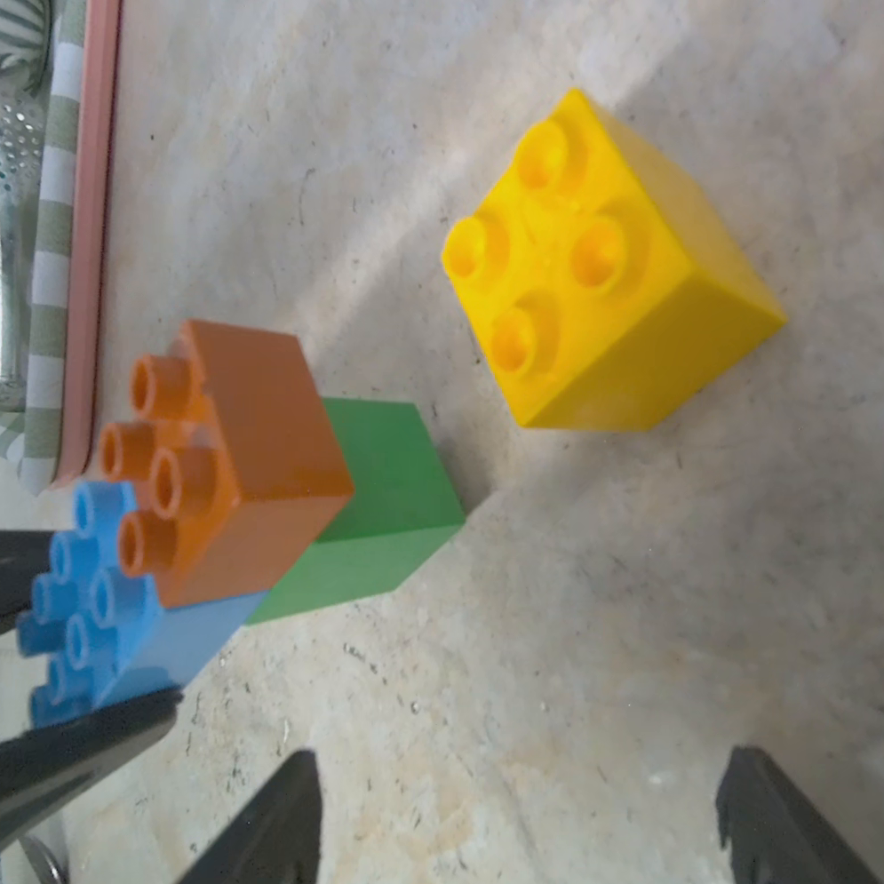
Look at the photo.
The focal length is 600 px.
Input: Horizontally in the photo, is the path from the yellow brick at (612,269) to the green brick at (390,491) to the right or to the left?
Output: left
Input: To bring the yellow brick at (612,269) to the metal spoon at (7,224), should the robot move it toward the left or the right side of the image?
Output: left
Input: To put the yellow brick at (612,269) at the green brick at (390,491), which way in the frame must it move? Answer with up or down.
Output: down
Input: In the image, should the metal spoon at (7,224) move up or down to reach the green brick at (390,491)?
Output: down
